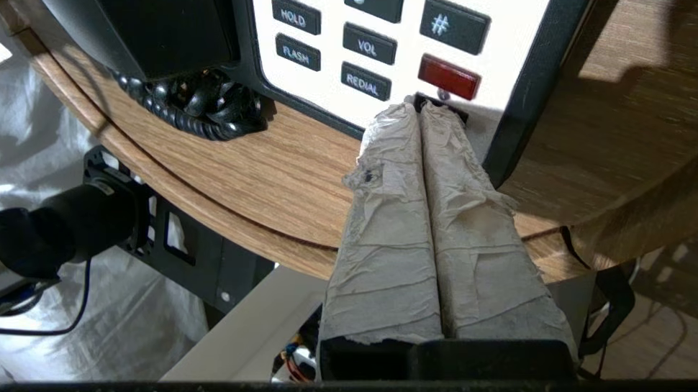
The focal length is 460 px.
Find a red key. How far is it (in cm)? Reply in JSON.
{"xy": [447, 76], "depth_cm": 11.1}
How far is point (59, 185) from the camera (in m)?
0.69
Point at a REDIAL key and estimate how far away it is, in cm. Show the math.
Position in the image: (366, 80)
Edge pixels: (341, 71), (389, 91)
Apparent size = sqrt((389 - 341)^2 + (91 - 71)^2) = 52 px
True size ≈ 1.4 cm
Depth = focal length * true size / apparent size = 460 * 1.4 / 52 = 12.4 cm
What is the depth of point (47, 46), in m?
0.26
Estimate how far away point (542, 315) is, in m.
0.07
